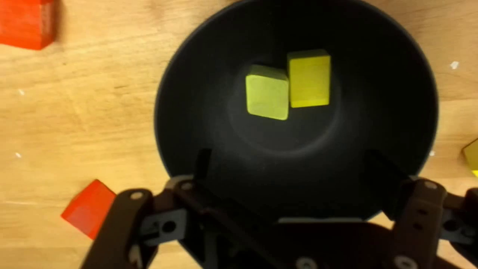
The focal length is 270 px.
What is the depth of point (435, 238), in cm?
7.9
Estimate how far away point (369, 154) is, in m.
0.15
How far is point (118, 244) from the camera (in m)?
0.08
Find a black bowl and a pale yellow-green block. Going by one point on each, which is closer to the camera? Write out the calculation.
Black bowl: pixel (288, 168), depth ≈ 23.3 cm
Pale yellow-green block: pixel (266, 79), depth ≈ 18.7 cm
Depths: 18.7 < 23.3
Closer: pale yellow-green block
